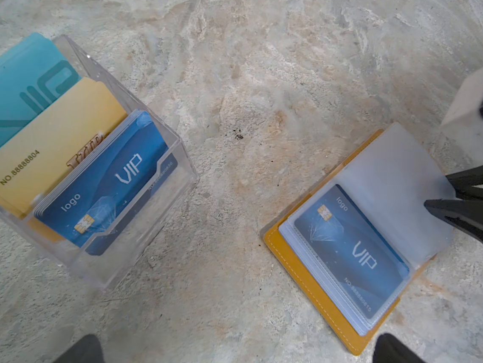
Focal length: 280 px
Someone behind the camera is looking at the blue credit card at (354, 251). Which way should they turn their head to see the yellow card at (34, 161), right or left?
left
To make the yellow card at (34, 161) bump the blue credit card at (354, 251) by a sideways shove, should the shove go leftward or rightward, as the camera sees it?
rightward
